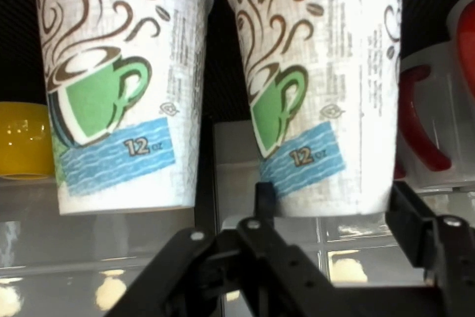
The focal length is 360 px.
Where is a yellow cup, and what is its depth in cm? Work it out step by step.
Location: (13, 140)
Opposite edges: (1, 101), (1, 177)
Span in pixels = 177 − 101 = 76 px
Physical span ≈ 7.1 cm
Depth = focal length × physical span / span in pixels = 360 × 7.1 / 76 = 33.6 cm
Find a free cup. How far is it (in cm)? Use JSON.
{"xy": [125, 97], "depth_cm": 14.4}
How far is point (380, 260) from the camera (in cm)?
42.2
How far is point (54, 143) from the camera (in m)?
0.15
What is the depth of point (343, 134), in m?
0.15
